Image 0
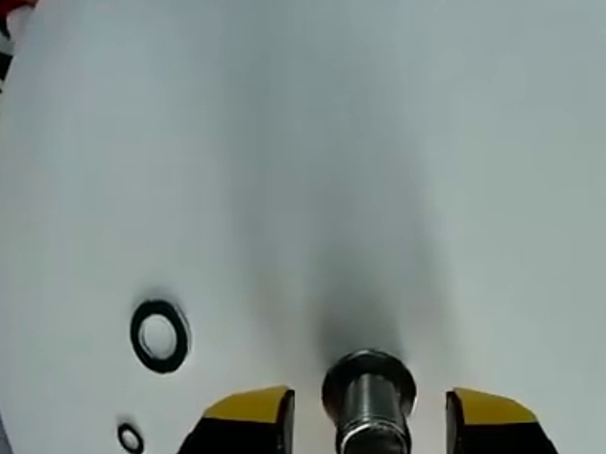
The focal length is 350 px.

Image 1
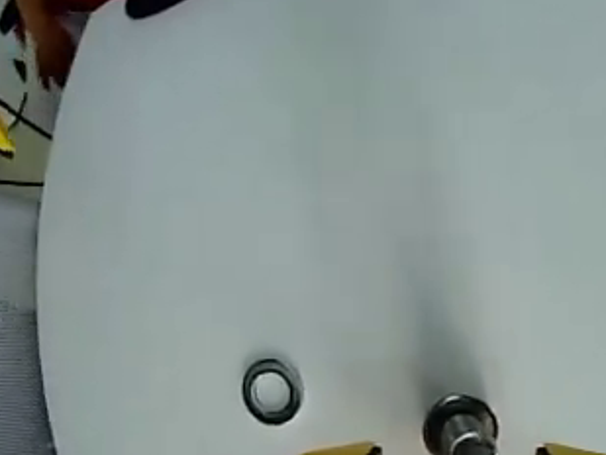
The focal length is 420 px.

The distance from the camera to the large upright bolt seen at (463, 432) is 131 millimeters.
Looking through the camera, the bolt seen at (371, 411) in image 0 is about 84 millimeters away.
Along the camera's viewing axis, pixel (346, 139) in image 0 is 158 millimeters out.
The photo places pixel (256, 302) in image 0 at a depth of 150 millimeters.
